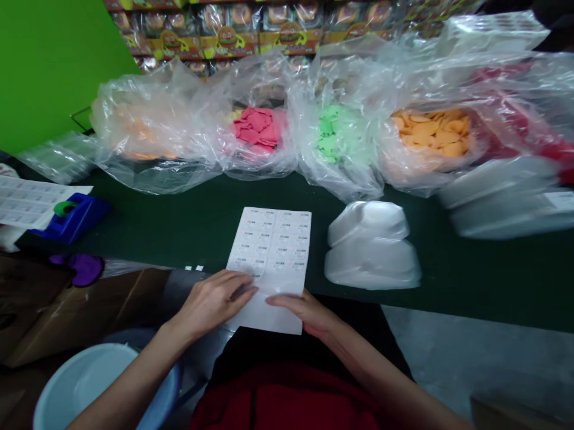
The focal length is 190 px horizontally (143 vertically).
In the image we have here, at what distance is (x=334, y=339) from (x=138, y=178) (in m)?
0.666

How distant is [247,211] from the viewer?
1.522ft

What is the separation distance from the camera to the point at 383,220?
1.053 ft

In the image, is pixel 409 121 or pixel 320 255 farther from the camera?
pixel 409 121

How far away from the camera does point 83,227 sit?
1.244 ft

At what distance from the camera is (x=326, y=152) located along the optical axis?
1.882 ft

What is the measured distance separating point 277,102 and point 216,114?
29.4cm

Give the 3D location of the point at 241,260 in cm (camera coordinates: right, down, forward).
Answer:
(-9.7, 13.0, 39.5)

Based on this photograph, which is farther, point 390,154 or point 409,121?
point 409,121

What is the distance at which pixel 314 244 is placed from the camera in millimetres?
426

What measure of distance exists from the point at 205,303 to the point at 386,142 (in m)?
0.564

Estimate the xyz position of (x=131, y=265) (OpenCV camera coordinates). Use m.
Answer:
(-0.544, 0.235, 0.583)

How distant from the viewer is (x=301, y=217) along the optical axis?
0.463m

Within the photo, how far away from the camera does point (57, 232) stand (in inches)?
13.79

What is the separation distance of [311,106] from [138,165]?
549mm

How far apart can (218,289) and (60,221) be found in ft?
1.440

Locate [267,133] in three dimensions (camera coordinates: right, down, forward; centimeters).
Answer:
(-6.1, -32.6, 58.1)

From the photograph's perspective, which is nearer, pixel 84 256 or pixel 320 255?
pixel 320 255

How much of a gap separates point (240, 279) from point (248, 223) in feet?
0.577

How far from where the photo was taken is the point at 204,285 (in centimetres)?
27.9

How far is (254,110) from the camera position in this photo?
59.6 centimetres
